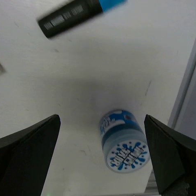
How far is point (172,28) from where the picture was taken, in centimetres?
Depth: 20.8 cm.
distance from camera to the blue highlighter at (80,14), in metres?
Approximately 0.180 m.
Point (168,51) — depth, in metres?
0.221 m.
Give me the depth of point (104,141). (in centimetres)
It's 21.6 cm away.
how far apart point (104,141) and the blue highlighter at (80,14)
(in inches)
It comes to 6.3 in.
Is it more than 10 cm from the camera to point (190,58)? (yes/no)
yes
